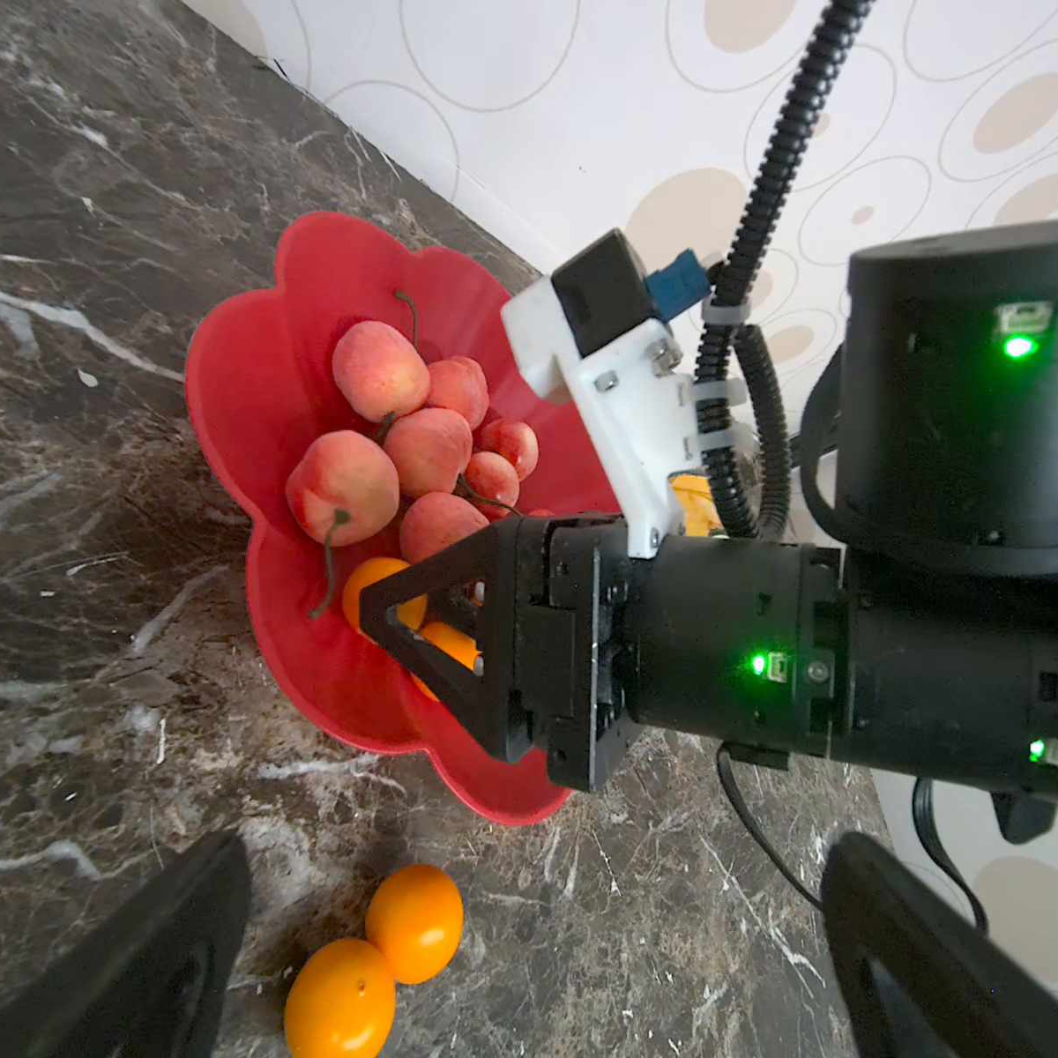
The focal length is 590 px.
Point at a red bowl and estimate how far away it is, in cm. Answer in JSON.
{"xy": [262, 387], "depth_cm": 22.0}
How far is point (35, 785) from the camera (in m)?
0.162
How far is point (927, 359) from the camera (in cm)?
11.3
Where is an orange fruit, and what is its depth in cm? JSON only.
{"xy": [339, 1011], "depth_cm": 17.2}
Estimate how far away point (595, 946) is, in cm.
28.8
